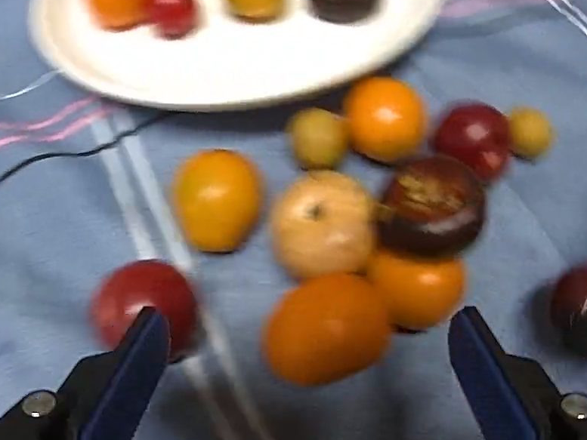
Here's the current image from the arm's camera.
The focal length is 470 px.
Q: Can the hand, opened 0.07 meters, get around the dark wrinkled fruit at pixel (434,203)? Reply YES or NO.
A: YES
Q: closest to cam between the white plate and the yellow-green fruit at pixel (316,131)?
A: the yellow-green fruit
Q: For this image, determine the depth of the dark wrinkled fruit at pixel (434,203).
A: about 0.155 meters
